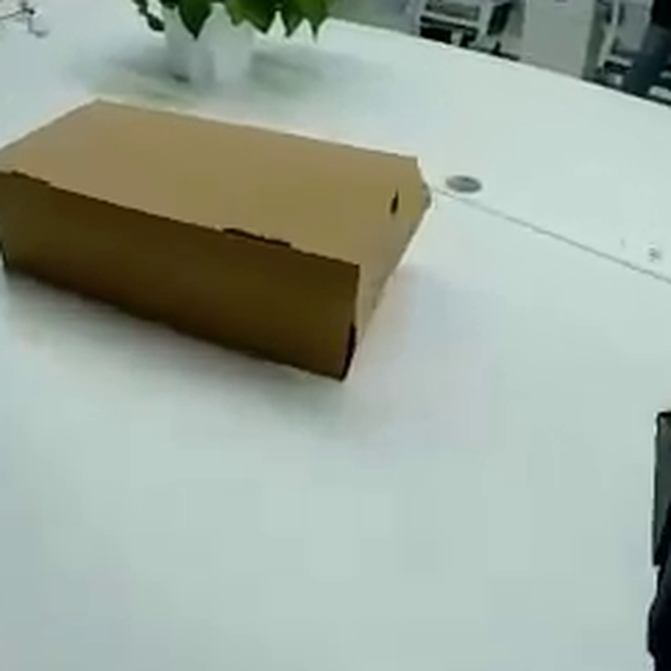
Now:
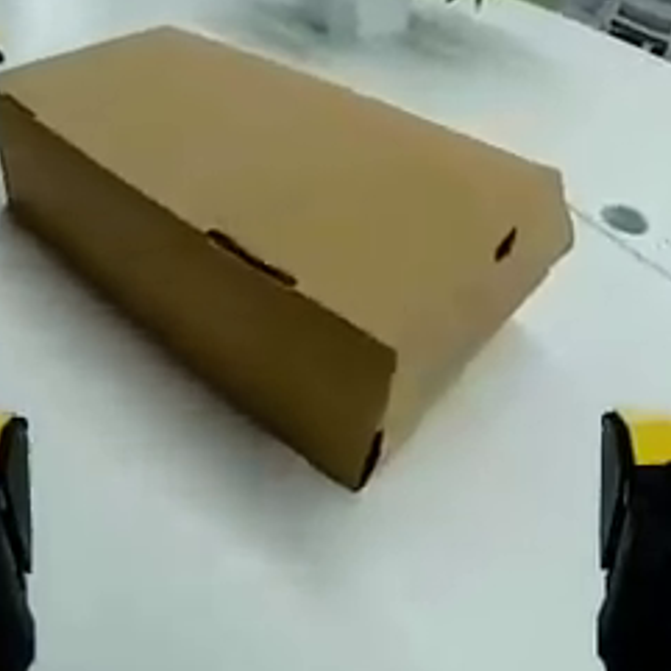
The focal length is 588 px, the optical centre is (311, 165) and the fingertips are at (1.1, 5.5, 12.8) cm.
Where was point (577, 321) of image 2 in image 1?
[450, 257]
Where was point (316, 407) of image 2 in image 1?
[303, 325]
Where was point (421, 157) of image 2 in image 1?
[329, 165]
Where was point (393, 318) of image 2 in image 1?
[350, 250]
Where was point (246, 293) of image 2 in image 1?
[246, 264]
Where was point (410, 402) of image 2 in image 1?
[364, 309]
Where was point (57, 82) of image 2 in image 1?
[43, 156]
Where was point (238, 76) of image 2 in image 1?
[166, 129]
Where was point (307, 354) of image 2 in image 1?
[295, 290]
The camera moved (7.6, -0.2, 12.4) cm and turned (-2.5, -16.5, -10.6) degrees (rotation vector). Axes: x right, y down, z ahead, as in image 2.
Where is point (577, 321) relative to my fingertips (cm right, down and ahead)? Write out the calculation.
Match in image 1: (450, 257)
Lens distortion: too large to triangulate
Depth: about 30.4 cm
Right of the camera: about 15.3 cm
Down from the camera: about 8.9 cm
Offset = (right, down, depth) - fingertips = (15.3, 8.9, 30.4) - (1.1, 5.5, 12.8) = (14.2, 3.4, 17.6) cm
Between the fingers? no
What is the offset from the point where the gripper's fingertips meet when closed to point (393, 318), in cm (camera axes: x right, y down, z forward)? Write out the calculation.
Match in image 1: (350, 250)
Lens distortion: small
With the camera's turn undone = (350, 250) rotated by (2.5, 16.5, 10.6) degrees = (511, 250)
Parallax in x = 511 - 393 = 118 px
Pixels from centre = 511 - 311 = 200 px
Depth = (focal length * move right - pixels from centre * move ahead) / parallax = (588 * 7.6 - 200 * 12.4) / 118 = (4468.8 - 2480) / 118 = 1988.8 / 118 = 16.9 cm
Right of the camera: about 2.5 cm
Down from the camera: about 4.5 cm
Offset = (right, down, depth) - fingertips = (2.5, 4.5, 16.9) - (1.1, 5.5, 12.8) = (1.4, -1.0, 4.1) cm
Between the fingers? no
